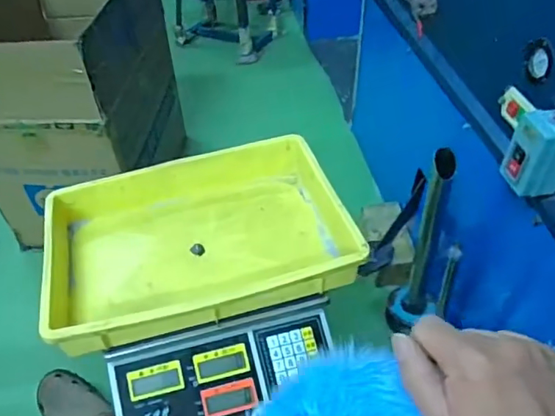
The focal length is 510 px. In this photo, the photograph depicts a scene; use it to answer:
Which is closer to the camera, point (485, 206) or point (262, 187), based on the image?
point (262, 187)

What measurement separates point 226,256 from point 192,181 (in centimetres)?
12.8

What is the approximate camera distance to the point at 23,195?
121.1 centimetres

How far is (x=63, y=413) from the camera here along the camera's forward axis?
944 mm

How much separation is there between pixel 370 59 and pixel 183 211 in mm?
955

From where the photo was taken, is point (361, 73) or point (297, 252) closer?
point (297, 252)

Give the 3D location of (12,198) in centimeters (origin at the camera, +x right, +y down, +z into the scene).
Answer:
(-66.1, -2.2, 121.3)

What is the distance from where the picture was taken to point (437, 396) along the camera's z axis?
1.092ft

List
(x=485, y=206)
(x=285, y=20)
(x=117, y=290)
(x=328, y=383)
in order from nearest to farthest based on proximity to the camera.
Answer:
(x=328, y=383) → (x=117, y=290) → (x=485, y=206) → (x=285, y=20)

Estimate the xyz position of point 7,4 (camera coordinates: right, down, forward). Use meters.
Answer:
(-0.698, -0.527, 1.245)

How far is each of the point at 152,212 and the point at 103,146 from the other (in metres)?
0.469

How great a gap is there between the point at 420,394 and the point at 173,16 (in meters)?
2.013

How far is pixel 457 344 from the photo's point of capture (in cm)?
32.8

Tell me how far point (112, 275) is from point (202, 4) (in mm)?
1859

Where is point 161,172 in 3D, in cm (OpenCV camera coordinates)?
(-16.3, -5.0, 70.2)

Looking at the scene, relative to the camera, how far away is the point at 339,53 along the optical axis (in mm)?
2077

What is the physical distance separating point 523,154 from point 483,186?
459mm

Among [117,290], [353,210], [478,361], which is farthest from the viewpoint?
[353,210]

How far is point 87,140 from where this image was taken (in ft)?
3.507

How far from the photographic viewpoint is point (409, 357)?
347 mm

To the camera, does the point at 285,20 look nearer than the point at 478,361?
No

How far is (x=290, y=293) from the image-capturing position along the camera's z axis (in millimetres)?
576

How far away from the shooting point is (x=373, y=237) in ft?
4.180
